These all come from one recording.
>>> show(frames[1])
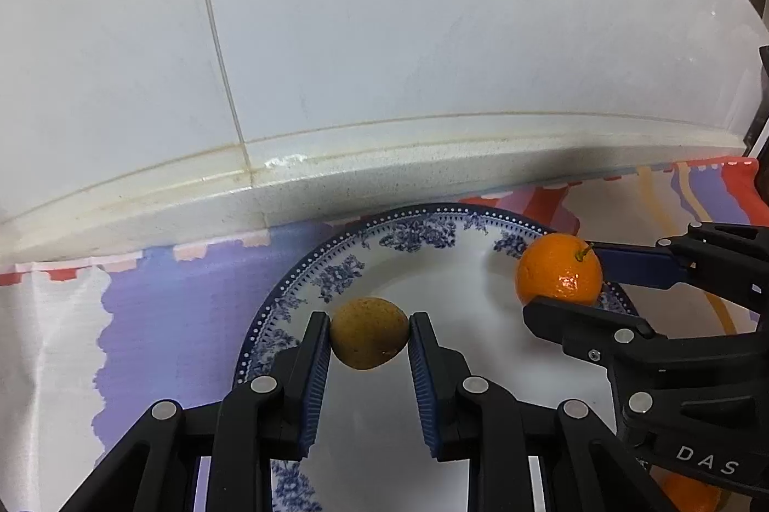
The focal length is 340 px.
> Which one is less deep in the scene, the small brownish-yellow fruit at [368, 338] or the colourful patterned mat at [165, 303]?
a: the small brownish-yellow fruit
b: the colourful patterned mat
a
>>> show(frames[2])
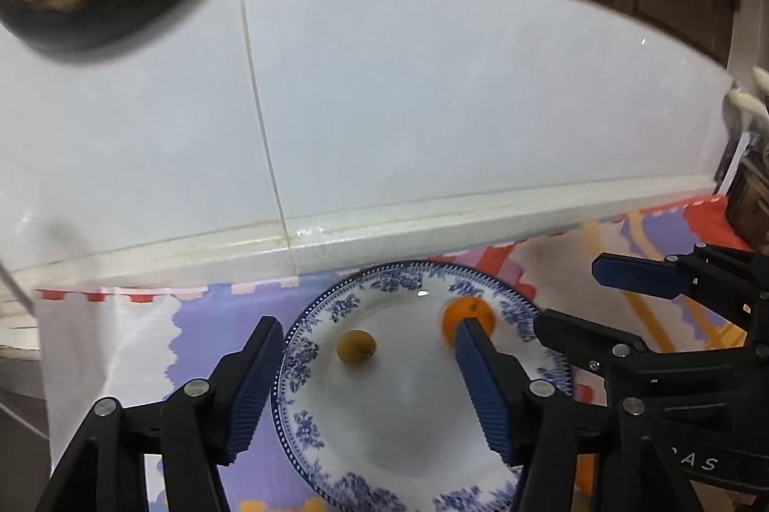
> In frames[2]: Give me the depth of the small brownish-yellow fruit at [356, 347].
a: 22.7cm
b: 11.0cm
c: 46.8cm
a
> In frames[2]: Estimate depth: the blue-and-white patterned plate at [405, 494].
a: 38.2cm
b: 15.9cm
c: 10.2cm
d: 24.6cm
b
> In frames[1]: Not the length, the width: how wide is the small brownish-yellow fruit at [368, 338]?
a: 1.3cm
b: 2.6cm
b
